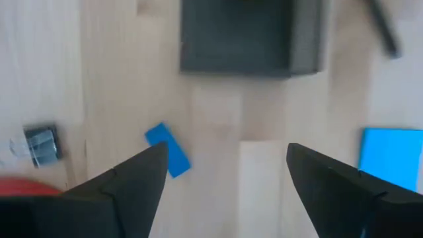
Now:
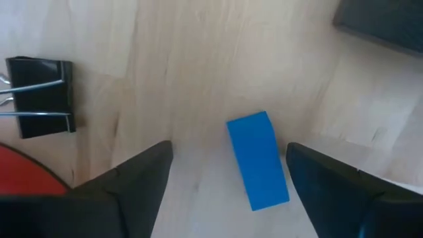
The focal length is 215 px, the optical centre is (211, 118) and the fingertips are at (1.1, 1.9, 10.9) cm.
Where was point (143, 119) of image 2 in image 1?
[99, 143]
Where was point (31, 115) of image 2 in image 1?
[38, 156]
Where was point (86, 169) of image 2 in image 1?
[73, 179]
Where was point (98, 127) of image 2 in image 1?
[75, 153]
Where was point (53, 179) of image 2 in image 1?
[55, 190]
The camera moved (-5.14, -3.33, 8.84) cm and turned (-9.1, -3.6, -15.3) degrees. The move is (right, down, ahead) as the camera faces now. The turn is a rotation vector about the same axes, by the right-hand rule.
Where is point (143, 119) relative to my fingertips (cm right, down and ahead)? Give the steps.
In image 1: (99, 143)
Lens distortion: small
Without the rotation = (99, 143) rotated by (9.1, 3.6, 15.3) degrees = (117, 81)
Disparity in y = 81 - 119 = -38 px
Pixels from centre = 81 - 118 = -37 px
Depth = (focal length * move down - pixels from centre * move ahead) / disparity = (215 * (-3.33) - (-37) * 8.84) / (-38) = (-715.95 - (-327.08)) / (-38) = -388.87 / (-38) = 10.2 cm
Right of the camera = (x - centre x) * depth / focal length = (143 - 211) * 10.2 / 215 = -3.2 cm
Down from the camera = (y - centre y) * depth / focal length = (119 - 118) * 10.2 / 215 = 0.0 cm
Offset = (right, down, depth) - fingertips = (-3.2, 0.0, 10.2) - (1.1, 1.9, 10.9) = (-4.3, -1.9, -0.7) cm
Between the fingers? no
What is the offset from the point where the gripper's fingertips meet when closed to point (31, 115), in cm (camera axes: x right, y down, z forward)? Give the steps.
In image 1: (38, 156)
Lens distortion: small
Without the rotation = (38, 156) rotated by (9.1, 3.6, 15.3) degrees = (60, 78)
Disparity in y = 78 - 115 = -37 px
Pixels from centre = 78 - 118 = -40 px
Depth = (focal length * move down - pixels from centre * move ahead) / disparity = (215 * (-3.33) - (-40) * 8.84) / (-37) = (-715.95 - (-353.6)) / (-37) = -362.35 / (-37) = 9.8 cm
Right of the camera = (x - centre x) * depth / focal length = (31 - 211) * 9.8 / 215 = -8.2 cm
Down from the camera = (y - centre y) * depth / focal length = (115 - 118) * 9.8 / 215 = -0.1 cm
Offset = (right, down, depth) - fingertips = (-8.2, -0.1, 9.8) - (1.1, 1.9, 10.9) = (-9.3, -2.0, -1.1) cm
Between the fingers? no
